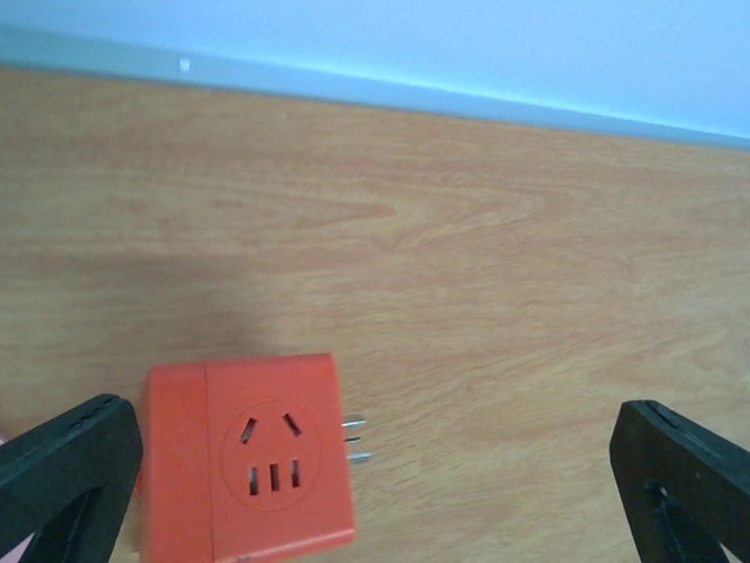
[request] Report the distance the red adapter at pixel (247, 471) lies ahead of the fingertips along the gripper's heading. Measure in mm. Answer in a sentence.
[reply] Along the gripper's pointing direction, the red adapter at pixel (247, 471) lies ahead of the fingertips by 33 mm.
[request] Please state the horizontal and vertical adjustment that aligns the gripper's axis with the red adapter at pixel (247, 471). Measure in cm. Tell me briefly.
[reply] It's 3.8 cm left and 5.3 cm down.
